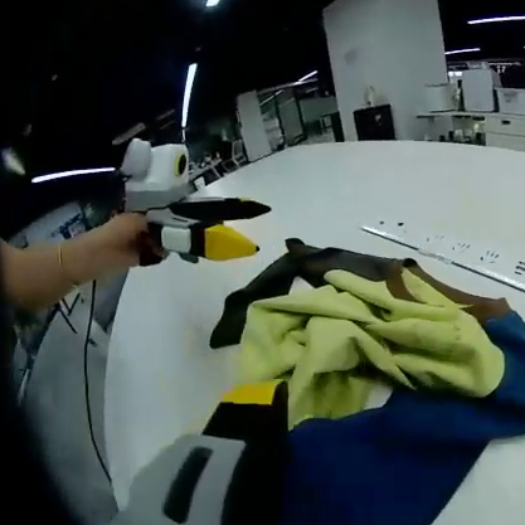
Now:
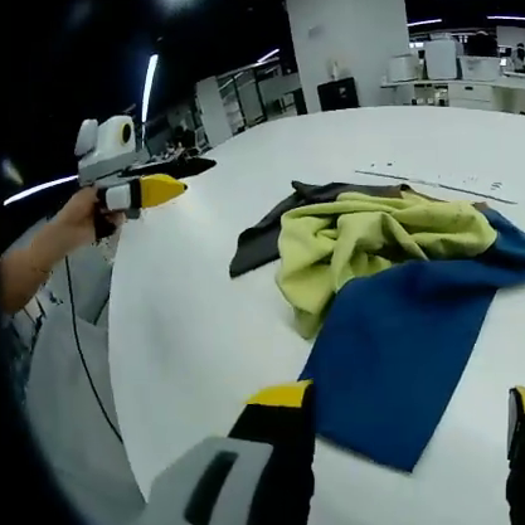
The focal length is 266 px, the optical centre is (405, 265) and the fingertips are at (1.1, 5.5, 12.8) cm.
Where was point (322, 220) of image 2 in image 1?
[292, 319]
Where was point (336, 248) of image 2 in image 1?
[299, 364]
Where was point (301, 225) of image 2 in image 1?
[264, 326]
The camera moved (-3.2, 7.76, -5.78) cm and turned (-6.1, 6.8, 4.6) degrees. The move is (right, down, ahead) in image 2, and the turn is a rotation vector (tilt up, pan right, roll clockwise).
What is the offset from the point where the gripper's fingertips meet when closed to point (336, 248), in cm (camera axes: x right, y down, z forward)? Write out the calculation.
Same point in image 1: (299, 364)
Lens distortion: too large to triangulate
Estimated depth ≈ 21.3 cm
Right of the camera ≈ -5.7 cm
Down from the camera ≈ -1.4 cm
Offset = (right, down, depth) - fingertips = (-5.7, -1.4, 21.3) - (1.1, 5.5, 12.8) = (-6.8, -6.9, 8.5) cm
Between the fingers? no
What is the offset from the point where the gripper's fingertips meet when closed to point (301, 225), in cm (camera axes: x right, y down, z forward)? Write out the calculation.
Same point in image 1: (264, 326)
Lens distortion: too large to triangulate
Estimated depth ≈ 23.6 cm
Right of the camera ≈ -9.9 cm
Down from the camera ≈ -3.7 cm
Offset = (right, down, depth) - fingertips = (-9.9, -3.7, 23.6) - (1.1, 5.5, 12.8) = (-11.0, -9.2, 10.8) cm
Between the fingers? no
